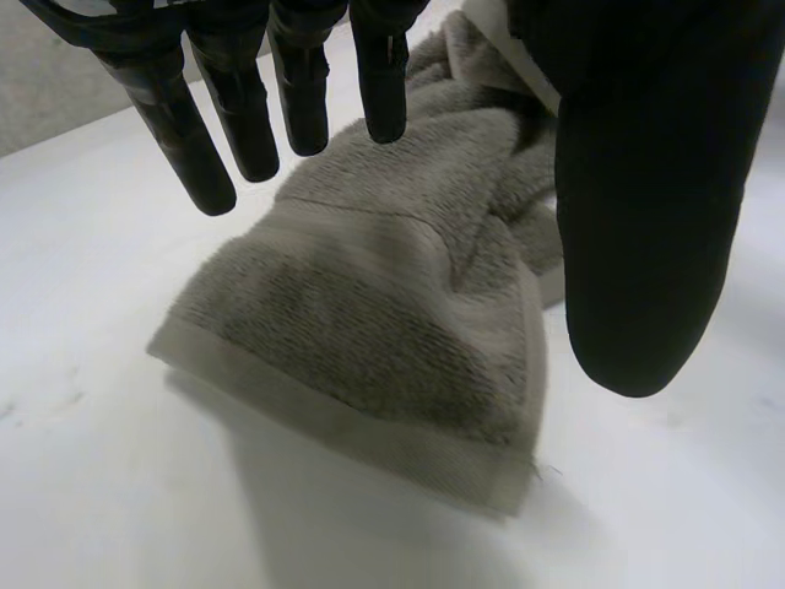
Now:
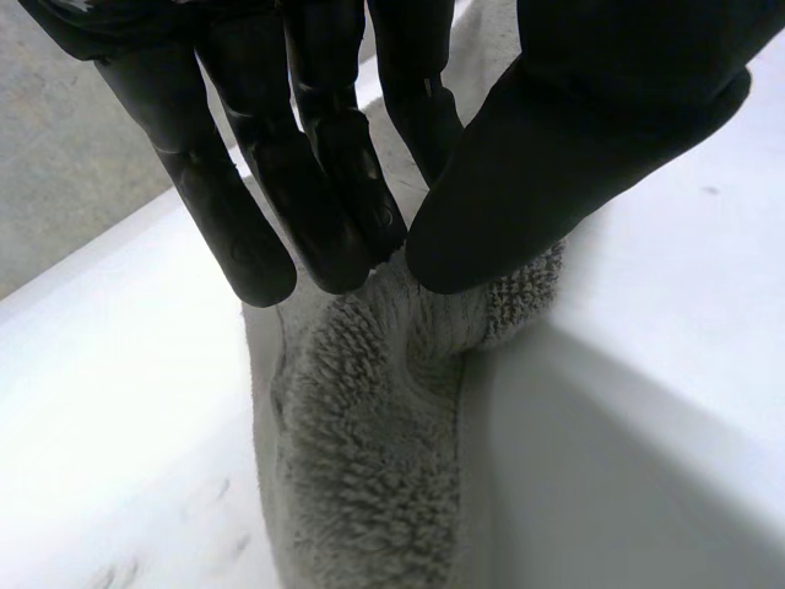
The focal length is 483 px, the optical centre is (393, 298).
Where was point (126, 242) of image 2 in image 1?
[30, 174]
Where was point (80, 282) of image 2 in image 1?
out of view
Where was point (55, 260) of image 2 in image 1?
out of view
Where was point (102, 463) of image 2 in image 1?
out of view
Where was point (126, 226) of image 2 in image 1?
[32, 155]
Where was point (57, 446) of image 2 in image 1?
out of view
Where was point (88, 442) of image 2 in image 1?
out of view
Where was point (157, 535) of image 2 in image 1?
[25, 393]
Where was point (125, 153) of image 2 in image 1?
[38, 85]
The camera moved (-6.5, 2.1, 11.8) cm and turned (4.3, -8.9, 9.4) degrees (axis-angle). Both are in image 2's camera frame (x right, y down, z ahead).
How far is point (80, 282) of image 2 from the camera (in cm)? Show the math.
Match in image 1: out of view, so can't triangulate
Depth ≈ 46.5 cm
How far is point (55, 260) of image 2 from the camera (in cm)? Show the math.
Match in image 1: out of view, so can't triangulate
Depth ≈ 60.6 cm
